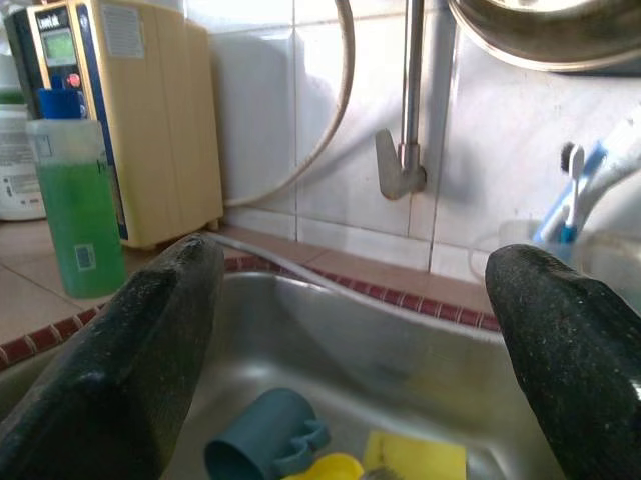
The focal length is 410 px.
From the lens, point (206, 396) is about 473 mm away.
The distance from the camera to point (260, 135) is 551 mm.
Comparing point (23, 173) and point (379, 240), the smaller distance from the camera belongs to point (379, 240).
The estimated depth of point (476, 171) from the camera is 412 mm.
Point (402, 450) appears at a camera distance of 386 mm.
